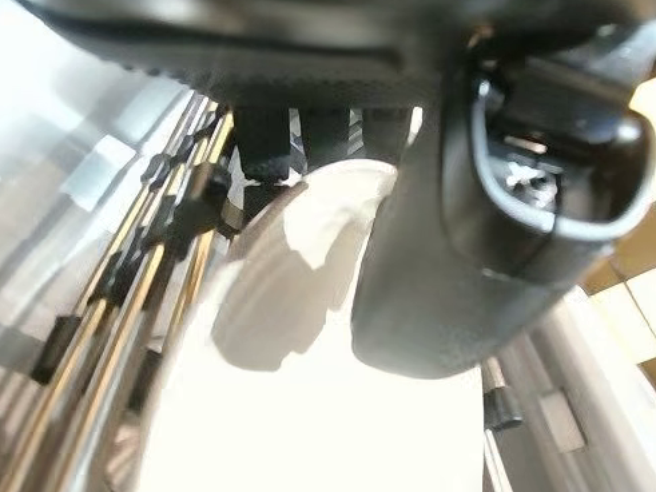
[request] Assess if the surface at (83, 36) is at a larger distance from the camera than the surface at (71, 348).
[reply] No
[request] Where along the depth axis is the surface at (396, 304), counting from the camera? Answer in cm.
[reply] 7.3
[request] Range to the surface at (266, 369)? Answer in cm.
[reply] 11.5
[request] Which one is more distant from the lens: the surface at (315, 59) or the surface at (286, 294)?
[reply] surface at (286, 294)
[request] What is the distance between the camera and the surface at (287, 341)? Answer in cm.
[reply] 11.5
